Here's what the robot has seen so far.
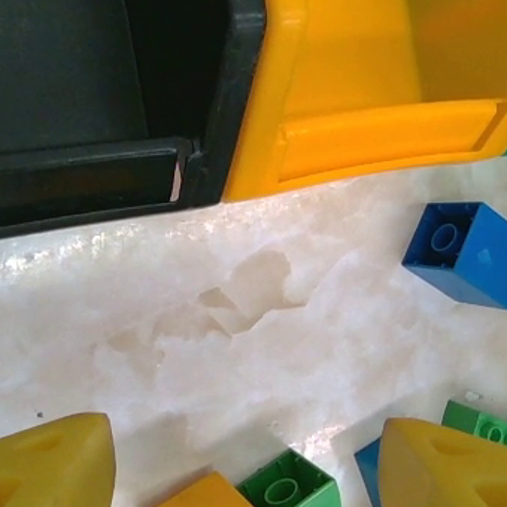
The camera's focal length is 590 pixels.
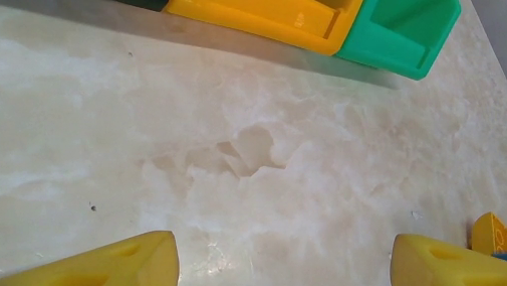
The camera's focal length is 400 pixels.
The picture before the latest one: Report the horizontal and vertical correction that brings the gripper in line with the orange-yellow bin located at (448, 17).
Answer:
7.9 cm right and 4.7 cm up.
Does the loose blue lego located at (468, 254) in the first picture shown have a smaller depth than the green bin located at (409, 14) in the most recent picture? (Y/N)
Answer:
Y.
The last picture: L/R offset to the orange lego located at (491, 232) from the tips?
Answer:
17.4 cm right.
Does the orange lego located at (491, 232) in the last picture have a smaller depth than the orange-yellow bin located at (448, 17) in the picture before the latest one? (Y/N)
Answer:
N.
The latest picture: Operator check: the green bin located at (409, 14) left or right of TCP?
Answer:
Right.
